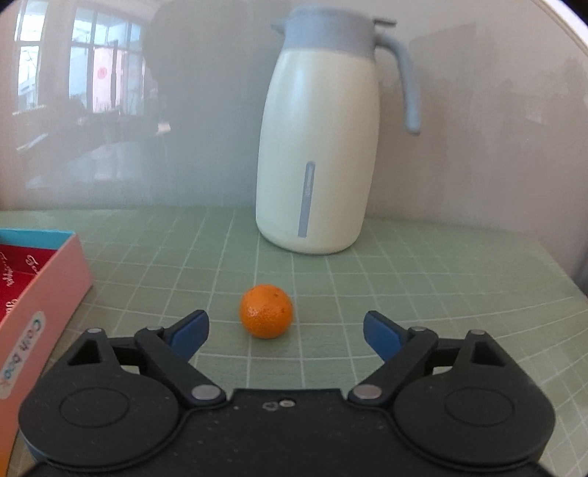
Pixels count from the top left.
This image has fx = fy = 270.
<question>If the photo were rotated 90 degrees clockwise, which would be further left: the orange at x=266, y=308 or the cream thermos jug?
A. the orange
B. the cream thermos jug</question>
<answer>A</answer>
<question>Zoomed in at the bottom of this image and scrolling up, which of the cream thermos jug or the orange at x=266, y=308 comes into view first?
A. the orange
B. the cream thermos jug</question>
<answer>A</answer>
